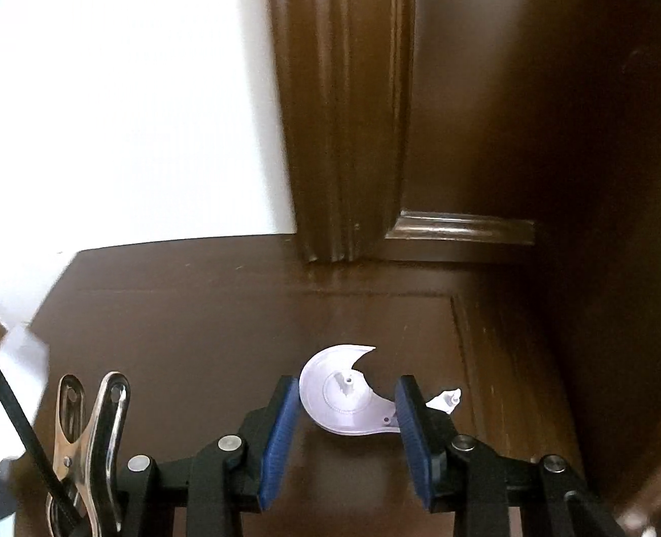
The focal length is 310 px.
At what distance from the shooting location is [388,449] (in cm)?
12.3

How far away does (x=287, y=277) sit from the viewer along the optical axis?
0.212m

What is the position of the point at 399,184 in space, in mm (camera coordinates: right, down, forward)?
(45, -56, 197)

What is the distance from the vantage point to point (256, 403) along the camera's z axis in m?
0.145

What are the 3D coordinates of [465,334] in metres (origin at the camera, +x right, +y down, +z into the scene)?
(0.079, 0.037, 0.167)

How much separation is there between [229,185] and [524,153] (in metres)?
0.220

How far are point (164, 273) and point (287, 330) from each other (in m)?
0.123

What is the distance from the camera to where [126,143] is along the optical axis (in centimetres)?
21.0

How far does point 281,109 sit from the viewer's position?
16.3cm

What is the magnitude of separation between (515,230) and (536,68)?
0.394 feet

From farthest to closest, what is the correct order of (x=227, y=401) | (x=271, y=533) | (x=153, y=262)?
(x=153, y=262) → (x=227, y=401) → (x=271, y=533)

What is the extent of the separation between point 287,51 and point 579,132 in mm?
170

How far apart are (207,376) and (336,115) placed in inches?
6.37

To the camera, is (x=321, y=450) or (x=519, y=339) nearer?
(x=321, y=450)

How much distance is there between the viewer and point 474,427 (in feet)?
0.412

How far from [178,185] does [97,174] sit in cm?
9.7

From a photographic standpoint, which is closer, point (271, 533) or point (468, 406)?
point (271, 533)

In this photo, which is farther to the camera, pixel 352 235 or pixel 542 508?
pixel 352 235

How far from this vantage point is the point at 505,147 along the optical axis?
16.9cm

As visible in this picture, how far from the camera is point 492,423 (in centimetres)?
12.5

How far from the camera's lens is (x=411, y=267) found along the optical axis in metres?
0.211

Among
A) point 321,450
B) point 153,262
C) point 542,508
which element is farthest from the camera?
point 153,262

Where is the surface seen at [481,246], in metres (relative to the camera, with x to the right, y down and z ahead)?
(0.108, -0.018, 0.208)
